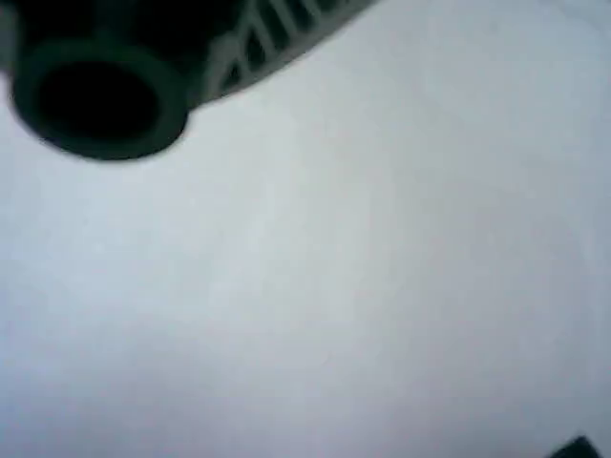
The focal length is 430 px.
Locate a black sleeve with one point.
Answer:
(96, 95)

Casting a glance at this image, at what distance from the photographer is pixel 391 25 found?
0.488 ft

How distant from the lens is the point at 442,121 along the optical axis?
16.4cm

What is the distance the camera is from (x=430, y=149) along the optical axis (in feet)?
0.559
